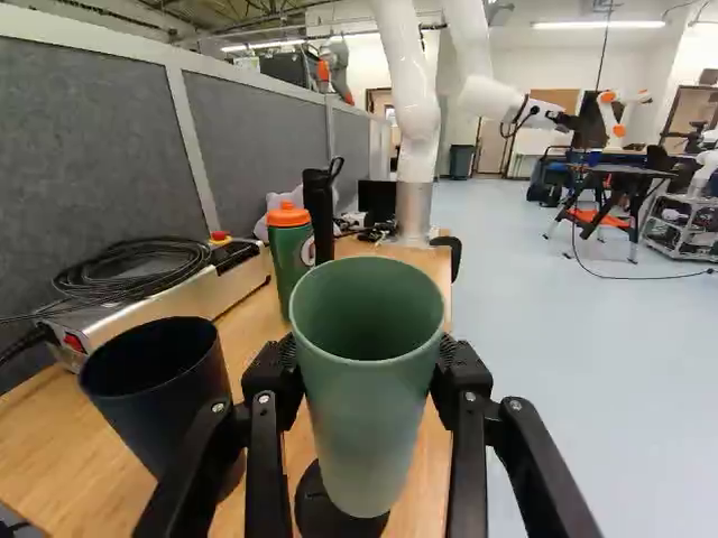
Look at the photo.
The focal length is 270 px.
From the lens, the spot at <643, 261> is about 256 centimeters away.
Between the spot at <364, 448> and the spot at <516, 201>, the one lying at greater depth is the spot at <516, 201>.
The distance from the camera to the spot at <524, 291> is 205 centimeters.
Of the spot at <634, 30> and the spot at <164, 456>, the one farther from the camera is the spot at <634, 30>.
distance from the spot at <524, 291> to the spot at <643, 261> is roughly 159 centimeters
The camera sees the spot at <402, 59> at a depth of 69 centimeters.
